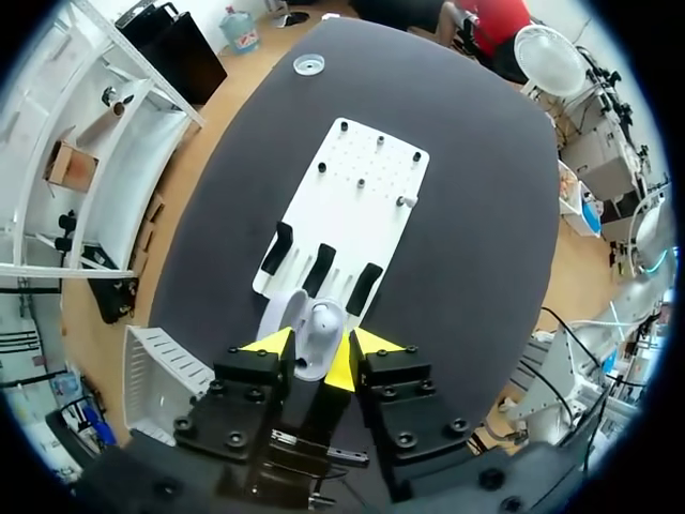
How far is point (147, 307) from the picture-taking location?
113.2 cm

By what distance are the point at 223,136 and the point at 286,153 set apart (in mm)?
138

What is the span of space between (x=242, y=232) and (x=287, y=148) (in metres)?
0.15

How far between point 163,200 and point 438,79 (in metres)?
1.56

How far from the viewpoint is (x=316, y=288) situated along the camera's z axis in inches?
11.06

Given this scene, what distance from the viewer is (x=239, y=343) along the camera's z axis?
309 mm

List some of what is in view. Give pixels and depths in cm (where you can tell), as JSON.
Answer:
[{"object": "white slatted box", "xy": [162, 369]}, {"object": "case", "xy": [318, 327], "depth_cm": 11.3}]

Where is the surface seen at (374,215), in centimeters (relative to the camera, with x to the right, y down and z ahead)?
(6.1, -4.7, 30.5)

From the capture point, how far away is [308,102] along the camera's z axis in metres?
0.33

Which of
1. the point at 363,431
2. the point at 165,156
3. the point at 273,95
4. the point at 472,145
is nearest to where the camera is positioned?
the point at 363,431

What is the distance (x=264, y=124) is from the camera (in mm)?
336

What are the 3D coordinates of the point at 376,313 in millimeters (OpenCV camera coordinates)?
(64, 87, 298)

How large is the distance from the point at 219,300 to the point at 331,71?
1.507 feet

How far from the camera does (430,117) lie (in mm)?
317

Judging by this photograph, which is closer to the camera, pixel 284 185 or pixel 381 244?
pixel 381 244

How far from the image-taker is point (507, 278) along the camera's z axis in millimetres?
287

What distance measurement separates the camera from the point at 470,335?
284mm

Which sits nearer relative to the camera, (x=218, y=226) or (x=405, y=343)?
(x=405, y=343)
